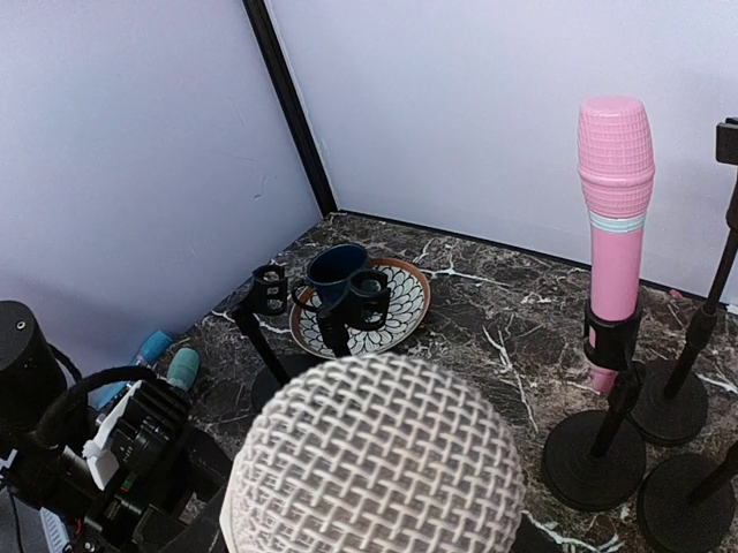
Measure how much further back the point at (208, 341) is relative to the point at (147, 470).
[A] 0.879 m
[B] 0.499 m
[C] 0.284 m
[B] 0.499 m
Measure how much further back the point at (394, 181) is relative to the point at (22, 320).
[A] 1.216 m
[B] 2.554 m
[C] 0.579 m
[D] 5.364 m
[C] 0.579 m
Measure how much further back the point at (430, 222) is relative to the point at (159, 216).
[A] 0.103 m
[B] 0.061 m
[A] 0.103 m
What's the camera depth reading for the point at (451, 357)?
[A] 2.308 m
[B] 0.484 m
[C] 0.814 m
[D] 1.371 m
[B] 0.484 m
